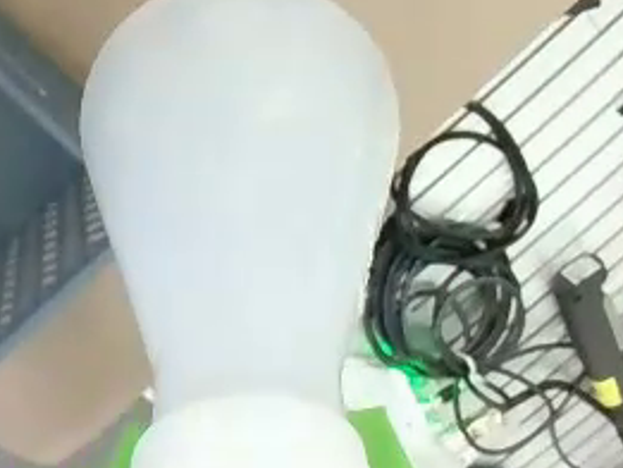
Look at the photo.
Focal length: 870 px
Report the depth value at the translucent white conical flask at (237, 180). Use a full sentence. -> The translucent white conical flask at (237, 180) has a depth from the camera of 6.5 inches.
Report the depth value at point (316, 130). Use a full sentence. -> Point (316, 130) has a depth from the camera of 7.1 inches.
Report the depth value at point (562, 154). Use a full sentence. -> Point (562, 154) has a depth from the camera of 29.9 inches.
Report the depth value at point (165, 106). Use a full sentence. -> Point (165, 106) has a depth from the camera of 7.1 inches.
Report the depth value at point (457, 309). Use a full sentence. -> Point (457, 309) has a depth from the camera of 31.3 inches.
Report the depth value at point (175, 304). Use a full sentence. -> Point (175, 304) has a depth from the camera of 5.9 inches.
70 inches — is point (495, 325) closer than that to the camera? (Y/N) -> Y
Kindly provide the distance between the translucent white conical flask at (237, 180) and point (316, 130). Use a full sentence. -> The vector from the translucent white conical flask at (237, 180) to point (316, 130) has a length of 1.0 inches.
